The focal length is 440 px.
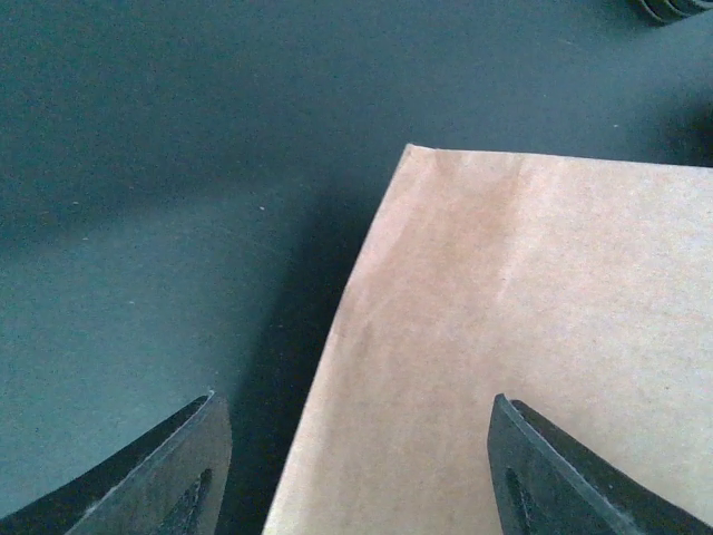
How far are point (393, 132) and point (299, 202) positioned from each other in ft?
0.197

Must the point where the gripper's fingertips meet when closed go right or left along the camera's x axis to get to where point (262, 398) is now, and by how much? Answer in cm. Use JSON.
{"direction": "left", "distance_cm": 4.4}

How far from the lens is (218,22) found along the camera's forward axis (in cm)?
17.2

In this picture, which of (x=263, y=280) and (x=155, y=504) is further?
(x=263, y=280)

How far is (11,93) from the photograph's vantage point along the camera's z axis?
146 mm

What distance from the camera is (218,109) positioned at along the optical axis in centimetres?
17.6

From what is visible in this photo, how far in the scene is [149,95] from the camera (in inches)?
6.46

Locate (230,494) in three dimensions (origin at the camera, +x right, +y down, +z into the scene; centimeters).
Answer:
(-5.7, 10.0, 19.3)

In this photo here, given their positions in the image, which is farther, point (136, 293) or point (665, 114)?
point (665, 114)

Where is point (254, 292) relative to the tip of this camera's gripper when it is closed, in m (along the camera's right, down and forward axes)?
(-0.046, -0.024, 0.094)

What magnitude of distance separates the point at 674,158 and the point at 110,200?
1.212ft

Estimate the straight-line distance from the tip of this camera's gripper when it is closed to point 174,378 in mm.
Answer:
113

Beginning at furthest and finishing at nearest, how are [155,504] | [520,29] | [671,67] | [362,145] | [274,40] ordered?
[671,67]
[520,29]
[362,145]
[274,40]
[155,504]

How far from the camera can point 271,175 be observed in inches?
7.41

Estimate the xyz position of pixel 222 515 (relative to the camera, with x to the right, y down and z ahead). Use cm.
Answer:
(-6.1, 10.9, 19.3)

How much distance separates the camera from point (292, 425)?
0.670 feet

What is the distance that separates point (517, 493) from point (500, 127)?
20.9 cm

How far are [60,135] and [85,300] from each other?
2.35 inches

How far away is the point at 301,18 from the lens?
187mm

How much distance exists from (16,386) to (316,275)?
4.74 inches

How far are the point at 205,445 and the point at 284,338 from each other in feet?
0.384

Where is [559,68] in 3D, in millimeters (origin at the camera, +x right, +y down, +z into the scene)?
(121, -121, 259)

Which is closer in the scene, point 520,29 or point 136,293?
point 136,293

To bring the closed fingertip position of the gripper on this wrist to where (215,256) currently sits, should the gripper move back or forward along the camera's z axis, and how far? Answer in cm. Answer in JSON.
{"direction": "forward", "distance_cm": 8.5}

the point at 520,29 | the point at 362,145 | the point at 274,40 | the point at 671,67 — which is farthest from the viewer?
the point at 671,67

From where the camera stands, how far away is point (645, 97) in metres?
0.299

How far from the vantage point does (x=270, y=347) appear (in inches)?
7.69
